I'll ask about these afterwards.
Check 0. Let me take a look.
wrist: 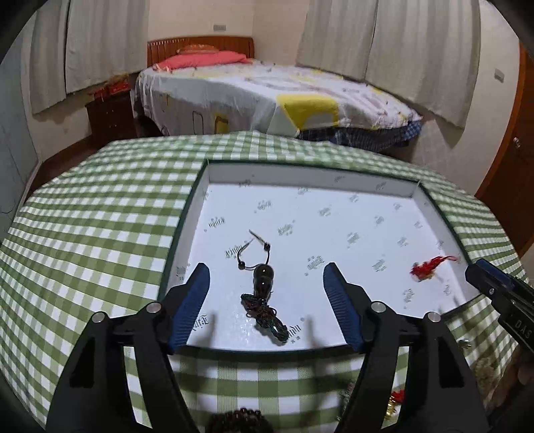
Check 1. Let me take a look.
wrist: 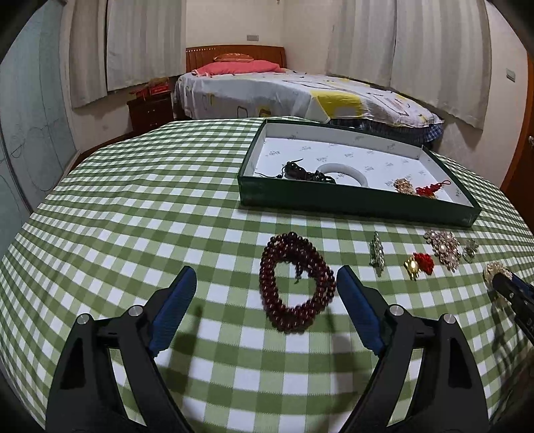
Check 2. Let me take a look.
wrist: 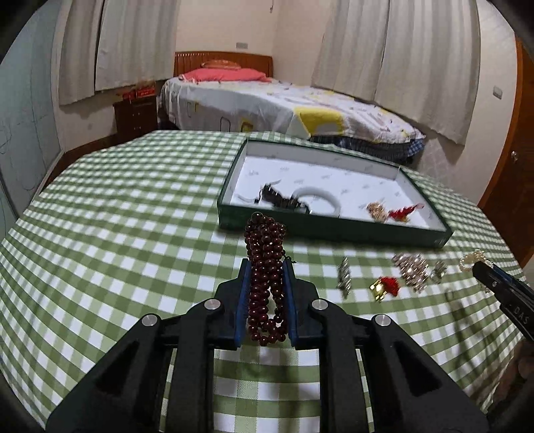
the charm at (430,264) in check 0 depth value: 17 cm
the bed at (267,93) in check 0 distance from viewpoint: 43 cm
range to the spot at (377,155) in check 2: 95 cm
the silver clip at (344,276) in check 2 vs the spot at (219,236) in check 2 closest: the silver clip at (344,276) in check 2
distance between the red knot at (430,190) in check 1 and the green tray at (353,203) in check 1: 16 cm
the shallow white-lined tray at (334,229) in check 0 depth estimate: 22 cm
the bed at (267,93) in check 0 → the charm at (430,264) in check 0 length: 47 cm
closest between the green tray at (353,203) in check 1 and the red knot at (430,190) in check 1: the green tray
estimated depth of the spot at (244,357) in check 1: 10 cm
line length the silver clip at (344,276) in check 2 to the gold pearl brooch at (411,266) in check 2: 9 cm
